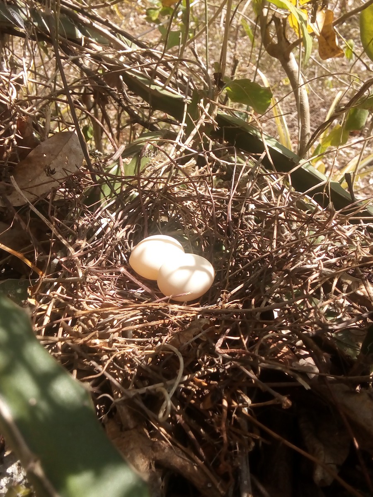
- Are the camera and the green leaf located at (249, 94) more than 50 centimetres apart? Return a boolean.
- False
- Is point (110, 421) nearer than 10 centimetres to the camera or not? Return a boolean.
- False
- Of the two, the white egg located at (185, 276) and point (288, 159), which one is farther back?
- Point (288, 159).
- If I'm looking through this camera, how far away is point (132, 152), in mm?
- 362 millimetres.
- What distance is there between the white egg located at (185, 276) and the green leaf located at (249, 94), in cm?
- 14.8 centimetres.
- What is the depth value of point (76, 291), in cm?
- 28.0 centimetres.
